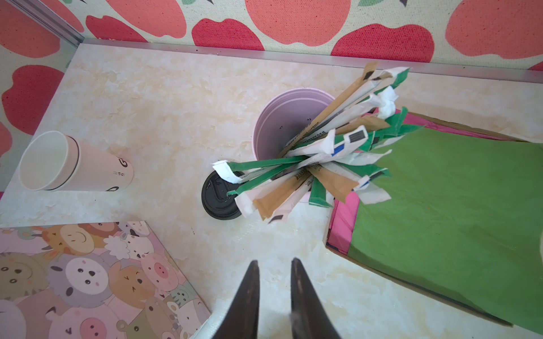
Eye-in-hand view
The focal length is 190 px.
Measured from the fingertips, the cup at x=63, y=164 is 36 cm away.
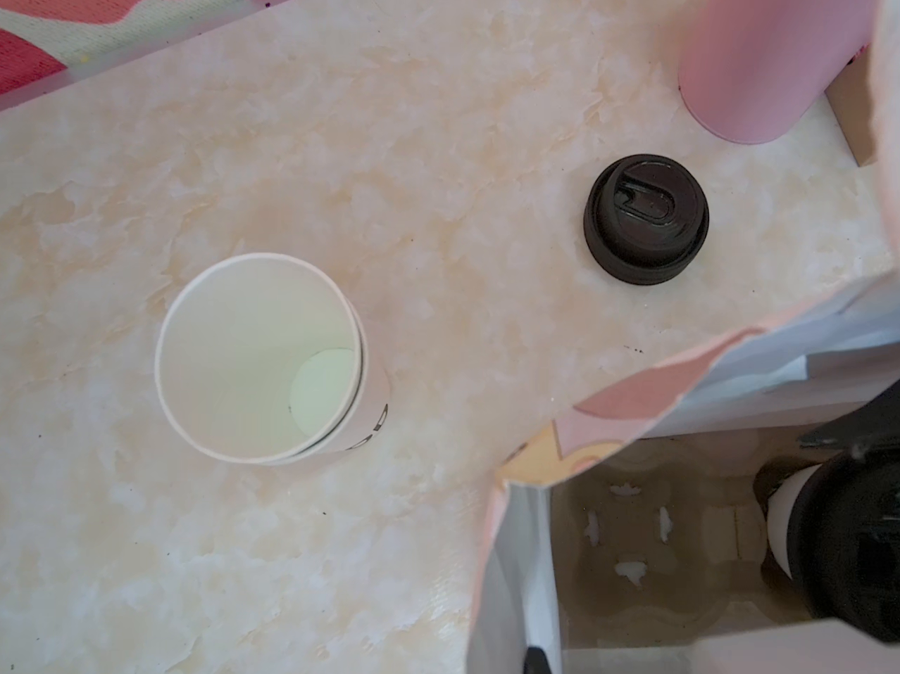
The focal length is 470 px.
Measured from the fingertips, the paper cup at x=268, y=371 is 25 cm away.
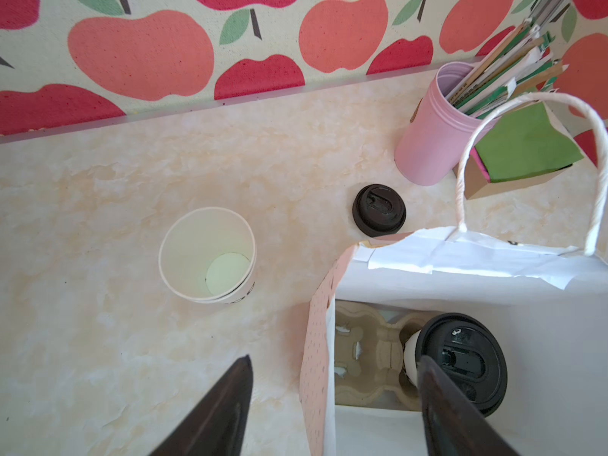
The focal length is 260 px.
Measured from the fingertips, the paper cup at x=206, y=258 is 28 cm away.
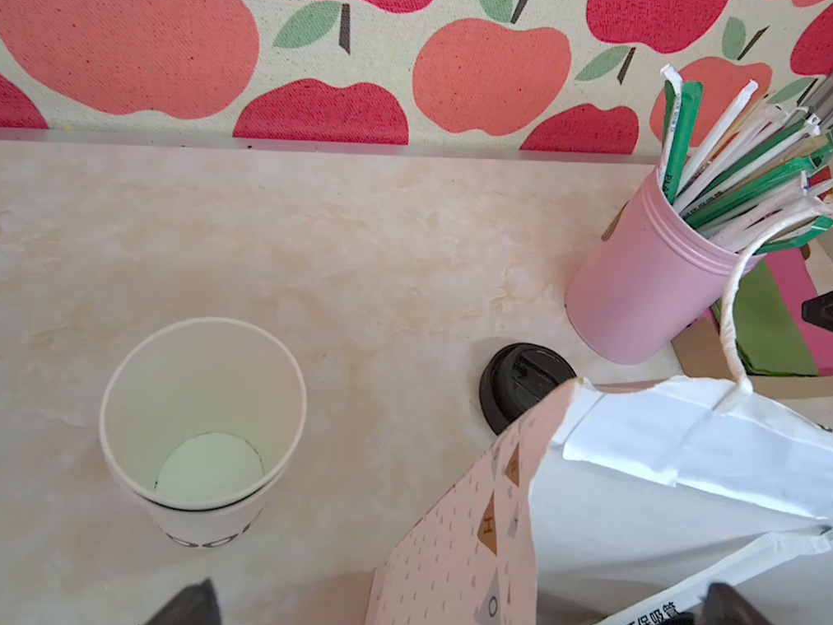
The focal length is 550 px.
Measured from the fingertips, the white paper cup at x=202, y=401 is 27 cm away.
